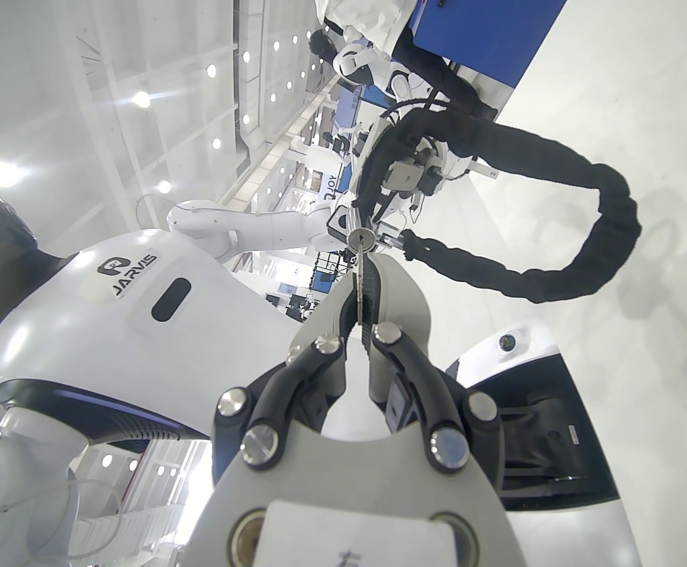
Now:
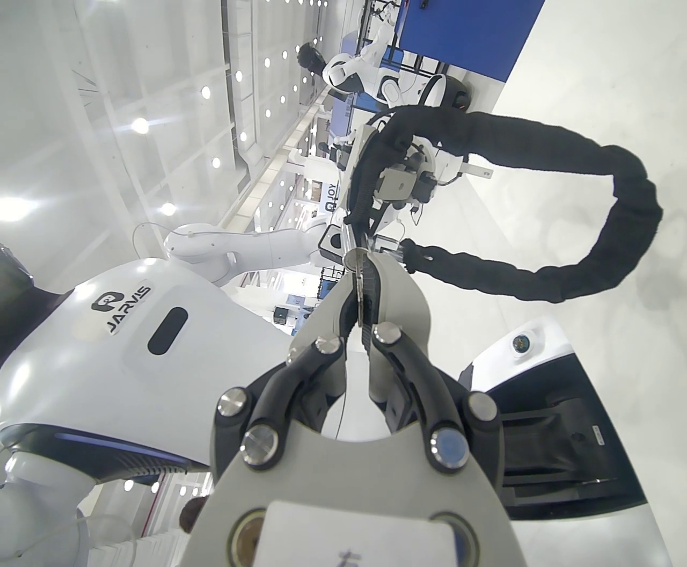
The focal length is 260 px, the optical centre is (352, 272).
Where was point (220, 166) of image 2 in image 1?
[220, 147]
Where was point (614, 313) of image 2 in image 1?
[597, 311]
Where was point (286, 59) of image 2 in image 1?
[296, 44]
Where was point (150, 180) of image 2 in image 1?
[147, 156]
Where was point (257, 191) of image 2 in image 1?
[257, 176]
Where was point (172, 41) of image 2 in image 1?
[181, 15]
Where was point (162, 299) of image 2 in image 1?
[167, 269]
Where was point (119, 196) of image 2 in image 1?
[115, 169]
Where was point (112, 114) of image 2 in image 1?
[114, 85]
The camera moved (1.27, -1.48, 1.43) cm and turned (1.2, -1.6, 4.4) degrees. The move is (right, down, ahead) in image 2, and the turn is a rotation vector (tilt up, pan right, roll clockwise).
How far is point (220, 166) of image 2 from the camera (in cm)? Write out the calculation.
In image 1: (220, 147)
Lens distortion: too large to triangulate
Estimated depth ≈ 489.6 cm
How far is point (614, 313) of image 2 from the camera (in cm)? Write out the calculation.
In image 1: (597, 311)
Lens distortion: too large to triangulate
Estimated depth ≈ 26.2 cm
